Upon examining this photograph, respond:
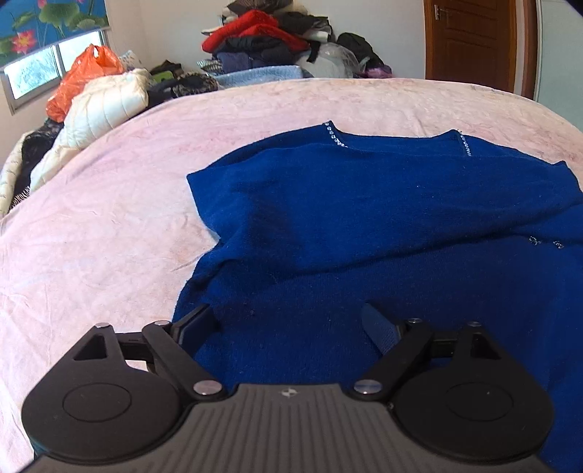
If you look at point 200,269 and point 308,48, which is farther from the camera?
point 308,48

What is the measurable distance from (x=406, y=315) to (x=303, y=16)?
2147mm

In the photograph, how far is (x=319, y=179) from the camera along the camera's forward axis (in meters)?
0.235

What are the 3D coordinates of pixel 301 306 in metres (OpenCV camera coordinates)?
(0.008, 0.038, 0.156)

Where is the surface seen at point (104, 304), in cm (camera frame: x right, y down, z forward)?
(-14.7, 5.1, 17.8)

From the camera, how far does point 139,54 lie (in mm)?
1942

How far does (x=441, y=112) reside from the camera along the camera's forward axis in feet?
1.261

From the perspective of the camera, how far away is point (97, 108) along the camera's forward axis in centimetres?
57.0

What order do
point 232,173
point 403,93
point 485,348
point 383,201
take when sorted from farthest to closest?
1. point 403,93
2. point 232,173
3. point 383,201
4. point 485,348

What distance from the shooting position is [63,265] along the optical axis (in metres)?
0.217

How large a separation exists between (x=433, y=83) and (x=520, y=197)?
0.526 m

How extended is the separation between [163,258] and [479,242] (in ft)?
0.815

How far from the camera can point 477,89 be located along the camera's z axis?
496 millimetres

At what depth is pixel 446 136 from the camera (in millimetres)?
296

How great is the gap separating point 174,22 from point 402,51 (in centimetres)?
211.9

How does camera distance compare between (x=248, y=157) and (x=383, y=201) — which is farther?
(x=248, y=157)

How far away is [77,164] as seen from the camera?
44.6 centimetres

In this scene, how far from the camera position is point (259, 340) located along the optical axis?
14.3 centimetres

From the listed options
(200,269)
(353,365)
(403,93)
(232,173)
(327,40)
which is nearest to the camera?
(353,365)

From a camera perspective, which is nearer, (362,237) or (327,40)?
(362,237)

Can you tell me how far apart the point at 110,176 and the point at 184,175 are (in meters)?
0.162

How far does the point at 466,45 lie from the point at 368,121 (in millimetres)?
2306

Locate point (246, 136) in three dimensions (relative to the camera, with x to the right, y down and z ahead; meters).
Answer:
(-0.059, -0.148, 0.364)
